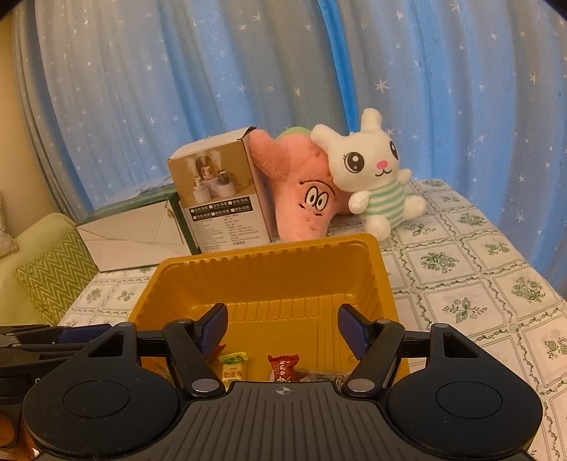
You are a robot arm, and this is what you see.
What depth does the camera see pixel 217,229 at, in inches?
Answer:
17.5 inches
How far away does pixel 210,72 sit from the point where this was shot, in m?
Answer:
0.559 metres
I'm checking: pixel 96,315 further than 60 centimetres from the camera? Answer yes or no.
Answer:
No
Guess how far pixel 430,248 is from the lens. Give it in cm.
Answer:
33.8 centimetres
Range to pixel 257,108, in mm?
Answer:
605 millimetres
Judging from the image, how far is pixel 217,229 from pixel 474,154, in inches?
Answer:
24.3 inches
